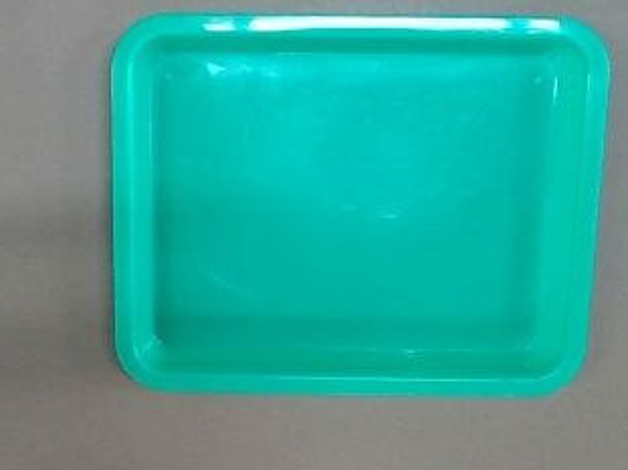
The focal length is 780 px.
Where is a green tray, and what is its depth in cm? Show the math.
Location: (360, 198)
Opposite edges: (116, 203), (597, 207)
Apparent span = √((597 - 116)² + (207 - 203)²) = 481 px
True span ≈ 32.8 cm
Depth = focal length · true span / apparent span = 780 · 32.8 / 481 = 53.2 cm
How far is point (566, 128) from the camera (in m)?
0.535
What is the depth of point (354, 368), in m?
0.563
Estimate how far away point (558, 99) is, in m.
0.538
